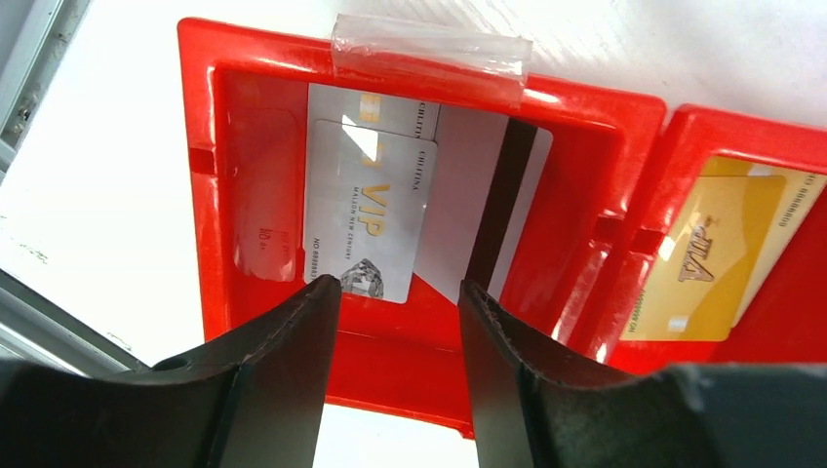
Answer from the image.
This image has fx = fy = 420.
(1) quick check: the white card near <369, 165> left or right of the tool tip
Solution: left
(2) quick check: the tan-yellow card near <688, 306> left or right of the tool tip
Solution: right
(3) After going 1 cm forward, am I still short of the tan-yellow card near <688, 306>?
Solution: yes
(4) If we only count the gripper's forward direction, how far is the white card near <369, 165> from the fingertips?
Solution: 6.5 cm
